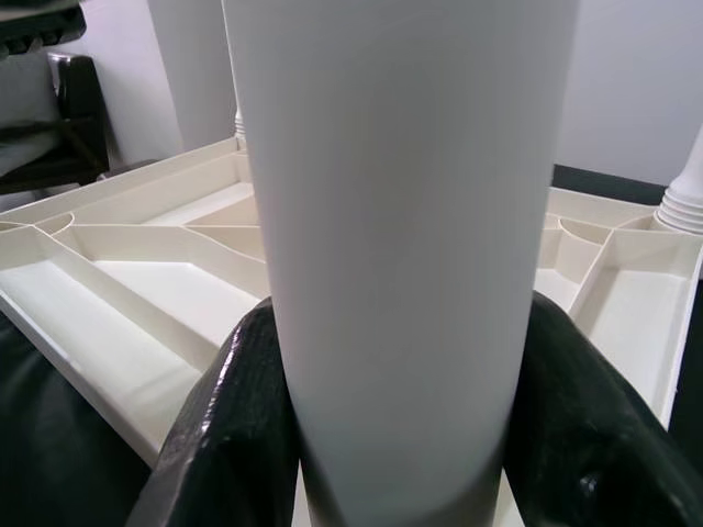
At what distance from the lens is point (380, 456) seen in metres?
0.06

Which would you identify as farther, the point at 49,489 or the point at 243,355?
the point at 49,489

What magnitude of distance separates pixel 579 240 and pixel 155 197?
1.254ft

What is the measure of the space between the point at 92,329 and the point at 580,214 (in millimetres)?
339

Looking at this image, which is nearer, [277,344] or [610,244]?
[277,344]

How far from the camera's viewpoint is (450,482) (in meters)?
0.06

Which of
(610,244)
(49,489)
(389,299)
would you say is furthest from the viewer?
(610,244)

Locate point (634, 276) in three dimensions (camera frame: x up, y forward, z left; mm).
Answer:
(-12, 286, -183)

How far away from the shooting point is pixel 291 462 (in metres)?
0.06

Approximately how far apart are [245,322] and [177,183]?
1.425 feet

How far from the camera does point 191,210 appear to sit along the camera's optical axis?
0.44m

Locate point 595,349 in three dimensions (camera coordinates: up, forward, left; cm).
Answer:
(-1.3, 6.4, -3.5)

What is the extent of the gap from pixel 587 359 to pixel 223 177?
48.1cm

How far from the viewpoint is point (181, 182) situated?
46.6 centimetres

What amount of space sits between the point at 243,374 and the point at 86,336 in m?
0.23

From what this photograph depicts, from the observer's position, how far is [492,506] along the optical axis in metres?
0.07

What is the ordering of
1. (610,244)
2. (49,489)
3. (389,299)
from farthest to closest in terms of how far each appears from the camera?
1. (610,244)
2. (49,489)
3. (389,299)

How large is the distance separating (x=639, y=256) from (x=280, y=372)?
302mm

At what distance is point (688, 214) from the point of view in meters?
0.29

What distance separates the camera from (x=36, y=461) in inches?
7.91

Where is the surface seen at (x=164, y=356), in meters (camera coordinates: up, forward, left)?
(-0.051, 0.229, 0.097)

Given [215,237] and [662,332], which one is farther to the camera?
[215,237]

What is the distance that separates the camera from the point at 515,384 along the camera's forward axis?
6.3 centimetres
